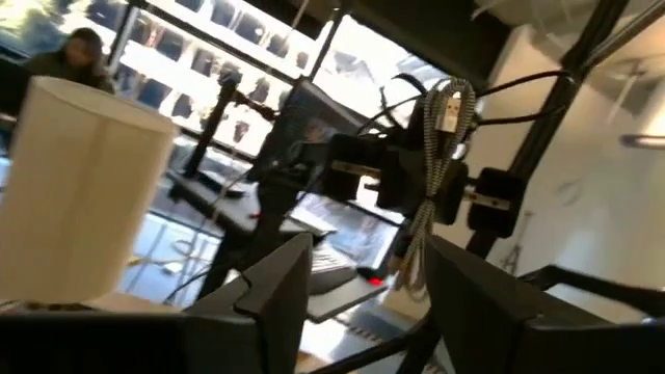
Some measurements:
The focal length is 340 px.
Input: Let me know the depth of the surface at (7, 281).
[A] 0.6 meters
[B] 0.4 meters
Output: B
Input: I want to know how far the surface at (50, 70) is from the camera.
[A] 4.3 meters
[B] 19.8 meters
[C] 9.2 meters
[D] 2.0 meters
Output: D
Input: For the log: distance between the surface at (248, 24) and the surface at (344, 218)?
[A] 2.1 meters
[B] 4.4 meters
Output: A
Input: Which is at less depth: the surface at (331, 114) or the surface at (606, 184)?
[A] the surface at (606, 184)
[B] the surface at (331, 114)
Output: B
Input: the camera and the surface at (344, 218) less than 2 meters apart?
[A] No
[B] Yes
Output: A
Input: How far is the surface at (242, 249) from where the picture was taken?
[A] 1.0 meters
[B] 0.6 meters
[C] 1.8 meters
[D] 3.0 meters
Output: A
